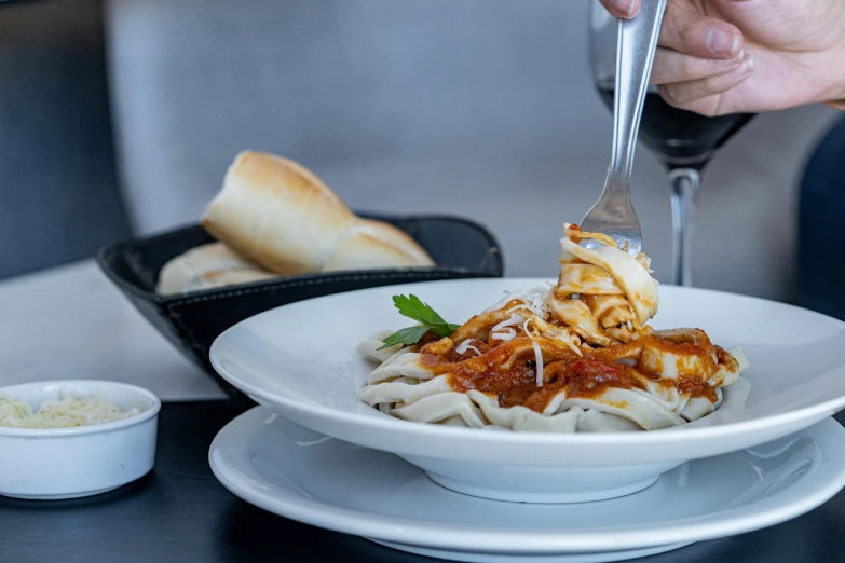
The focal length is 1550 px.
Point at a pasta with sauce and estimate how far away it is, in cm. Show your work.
Pixel: (559, 357)
Edge pixels: (368, 380), (737, 347)
Size in the image = √((737 − 368)² + (380 − 347)²) = 370 px
Actual size ≈ 15.2 cm
Depth = focal length × actual size / size in the image = 1550 × 15.2 / 370 = 63.7 cm
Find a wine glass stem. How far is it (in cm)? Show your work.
Pixel: (683, 222)
Edge pixels: (681, 285), (685, 168)
Size in the image = √((685 − 681)² + (285 − 168)²) = 117 px
Actual size ≈ 6.8 cm
Depth = focal length × actual size / size in the image = 1550 × 6.8 / 117 = 90.1 cm
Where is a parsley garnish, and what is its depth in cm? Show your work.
Pixel: (420, 317)
Edge pixels: (382, 340), (459, 325)
Size in the image = √((459 − 382)² + (340 − 325)²) = 78 px
Actual size ≈ 3.4 cm
Depth = focal length × actual size / size in the image = 1550 × 3.4 / 78 = 67.6 cm
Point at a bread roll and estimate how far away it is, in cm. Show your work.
Pixel: (299, 222)
Edge pixels: (219, 194), (428, 265)
Size in the image = √((428 − 219)² + (265 − 194)²) = 221 px
Actual size ≈ 12.1 cm
Depth = focal length × actual size / size in the image = 1550 × 12.1 / 221 = 84.9 cm
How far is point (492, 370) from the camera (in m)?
0.633
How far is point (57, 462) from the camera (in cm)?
63.5
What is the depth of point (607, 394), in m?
0.615
